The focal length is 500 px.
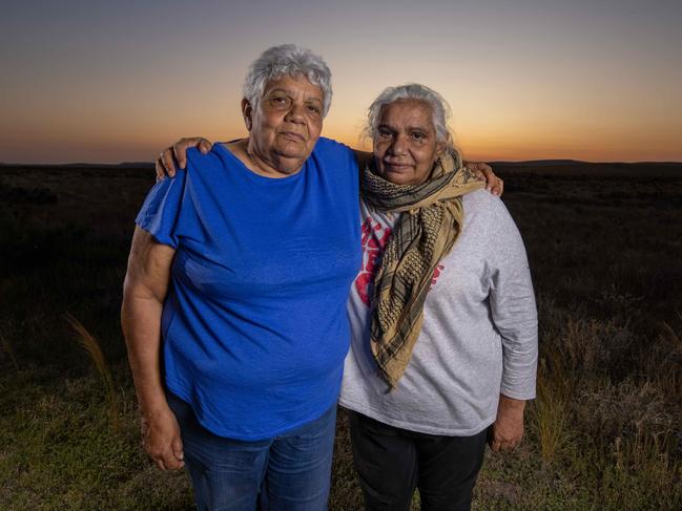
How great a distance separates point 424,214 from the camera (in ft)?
6.22

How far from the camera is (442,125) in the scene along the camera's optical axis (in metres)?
2.02

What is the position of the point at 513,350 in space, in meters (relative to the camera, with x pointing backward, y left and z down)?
(-2.08, -0.71, 0.40)

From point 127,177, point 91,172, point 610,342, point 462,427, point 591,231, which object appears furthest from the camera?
point 91,172

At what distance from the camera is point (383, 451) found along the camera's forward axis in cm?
224

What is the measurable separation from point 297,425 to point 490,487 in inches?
76.7

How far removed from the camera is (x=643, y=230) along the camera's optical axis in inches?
597

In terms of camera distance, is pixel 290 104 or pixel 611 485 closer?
pixel 290 104

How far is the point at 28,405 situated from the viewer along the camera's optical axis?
4000mm

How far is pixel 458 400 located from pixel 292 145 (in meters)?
1.19

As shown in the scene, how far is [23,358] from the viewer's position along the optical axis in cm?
483

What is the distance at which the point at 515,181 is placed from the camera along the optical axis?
49438mm

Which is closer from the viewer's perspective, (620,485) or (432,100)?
(432,100)

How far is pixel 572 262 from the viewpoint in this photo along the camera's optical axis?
34.6 feet

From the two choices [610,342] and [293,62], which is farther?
[610,342]

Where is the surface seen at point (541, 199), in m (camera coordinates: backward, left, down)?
(-28.66, -11.47, -3.18)

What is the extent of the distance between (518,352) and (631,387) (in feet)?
8.48

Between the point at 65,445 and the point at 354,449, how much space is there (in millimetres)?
2321

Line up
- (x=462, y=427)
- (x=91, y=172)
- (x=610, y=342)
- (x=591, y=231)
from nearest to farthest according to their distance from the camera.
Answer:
1. (x=462, y=427)
2. (x=610, y=342)
3. (x=591, y=231)
4. (x=91, y=172)

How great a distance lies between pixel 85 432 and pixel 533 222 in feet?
52.1

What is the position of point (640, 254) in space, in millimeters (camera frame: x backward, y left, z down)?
(-11164, -6670, -23)

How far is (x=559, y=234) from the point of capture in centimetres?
1427

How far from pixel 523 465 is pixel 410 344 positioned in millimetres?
2037
